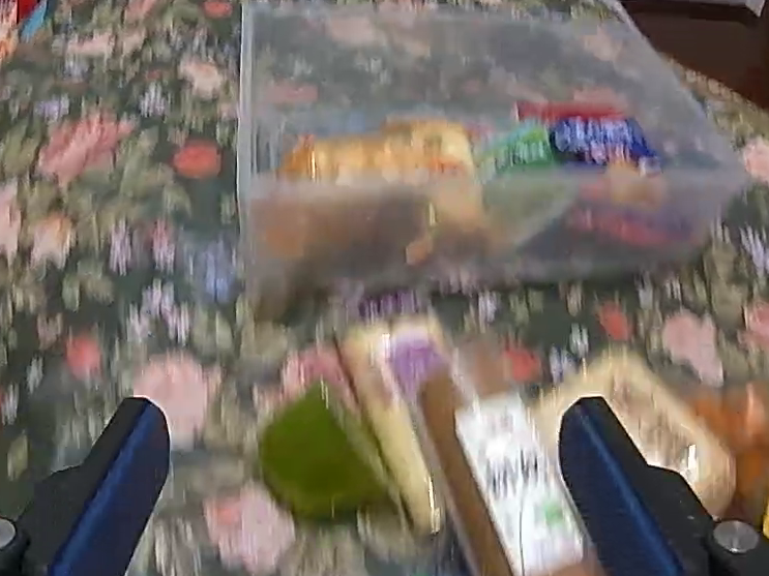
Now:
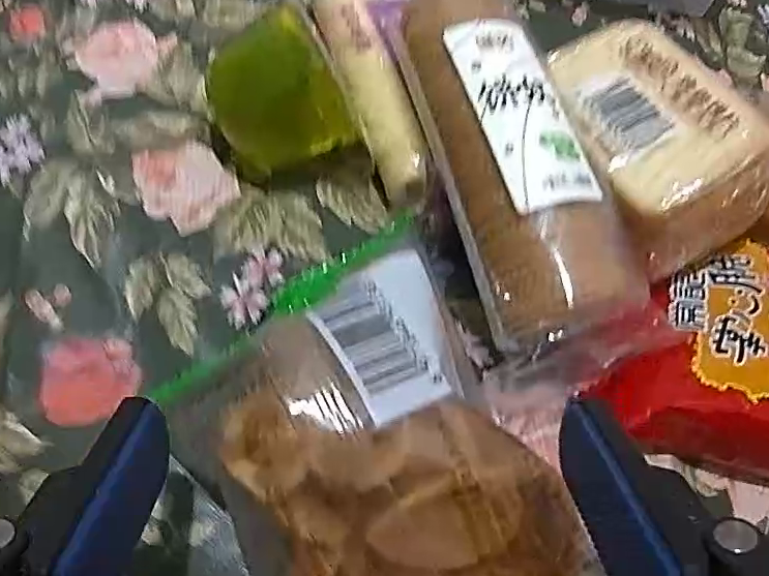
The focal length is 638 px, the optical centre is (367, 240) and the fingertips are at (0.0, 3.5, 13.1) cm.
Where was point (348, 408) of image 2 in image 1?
out of view
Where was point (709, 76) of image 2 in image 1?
[679, 400]
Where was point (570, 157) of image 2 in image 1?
[558, 521]
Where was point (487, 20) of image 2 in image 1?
[491, 398]
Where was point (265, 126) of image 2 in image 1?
[313, 487]
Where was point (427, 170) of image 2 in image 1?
[445, 520]
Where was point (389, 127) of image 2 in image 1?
[413, 476]
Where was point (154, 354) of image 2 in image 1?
out of view
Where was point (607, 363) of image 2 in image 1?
out of view
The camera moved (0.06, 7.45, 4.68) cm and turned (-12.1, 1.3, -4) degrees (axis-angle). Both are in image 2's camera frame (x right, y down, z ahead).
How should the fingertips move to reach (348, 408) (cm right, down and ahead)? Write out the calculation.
Match in image 1: out of view, so can't triangulate
Depth by eye ≈ 11.3 cm
Right of the camera = (x - centre x) × depth / focal length = (348 - 367) × 11.3 / 638 = -0.3 cm
Down from the camera = (y - centre y) × depth / focal length = (408 - 240) × 11.3 / 638 = 3.0 cm
From the fingertips = (right, down, depth) - fingertips = (-0.3, 3.0, 11.3) - (0.0, 3.5, 13.1) = (-0.3, -0.5, -1.8) cm
Would the fingertips close on that exact spot? yes
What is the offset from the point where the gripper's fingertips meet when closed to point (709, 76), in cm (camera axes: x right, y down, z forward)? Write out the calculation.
Match in image 1: (679, 400)
Lens distortion: too large to triangulate
Depth by eye ≈ 17.0 cm
Right of the camera ≈ 10.5 cm
Down from the camera ≈ -5.0 cm
From the fingertips = (right, down, depth) - fingertips = (10.5, -5.0, 17.0) - (0.0, 3.5, 13.1) = (10.5, -8.5, 3.9) cm
Would the fingertips close on that exact spot? no
